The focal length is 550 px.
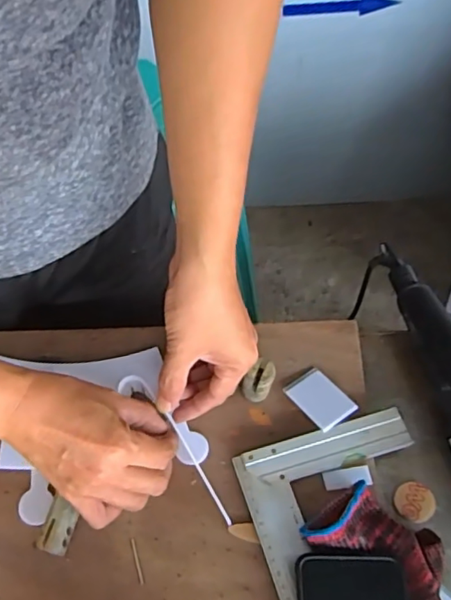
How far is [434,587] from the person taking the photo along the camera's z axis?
16.06 inches

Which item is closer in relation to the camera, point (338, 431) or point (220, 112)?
point (220, 112)

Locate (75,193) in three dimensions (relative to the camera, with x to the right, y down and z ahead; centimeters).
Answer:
(-12.4, -8.6, 45.7)

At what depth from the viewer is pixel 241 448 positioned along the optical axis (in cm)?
47.9

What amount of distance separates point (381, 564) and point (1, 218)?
0.388 meters

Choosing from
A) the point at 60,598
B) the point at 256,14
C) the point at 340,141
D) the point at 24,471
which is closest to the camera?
the point at 256,14

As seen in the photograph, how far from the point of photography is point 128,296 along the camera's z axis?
579mm

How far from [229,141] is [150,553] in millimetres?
327

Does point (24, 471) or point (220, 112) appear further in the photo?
point (24, 471)

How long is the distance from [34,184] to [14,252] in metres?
0.093

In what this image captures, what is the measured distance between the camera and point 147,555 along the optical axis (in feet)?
1.421

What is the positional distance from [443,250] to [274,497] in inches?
47.68

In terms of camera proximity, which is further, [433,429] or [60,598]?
[433,429]

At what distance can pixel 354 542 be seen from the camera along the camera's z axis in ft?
1.376

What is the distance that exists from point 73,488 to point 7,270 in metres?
0.201

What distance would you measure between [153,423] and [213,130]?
0.748 feet

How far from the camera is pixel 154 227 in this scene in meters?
0.562

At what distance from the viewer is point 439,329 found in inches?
20.23

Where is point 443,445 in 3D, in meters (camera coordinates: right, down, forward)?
(0.191, 0.131, 0.497)

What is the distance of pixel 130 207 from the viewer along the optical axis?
0.513m

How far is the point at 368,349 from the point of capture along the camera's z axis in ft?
1.826

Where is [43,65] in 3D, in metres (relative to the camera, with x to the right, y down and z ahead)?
(-0.104, -0.131, 0.323)

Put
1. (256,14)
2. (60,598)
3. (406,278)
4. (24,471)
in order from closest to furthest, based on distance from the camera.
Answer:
(256,14), (60,598), (24,471), (406,278)
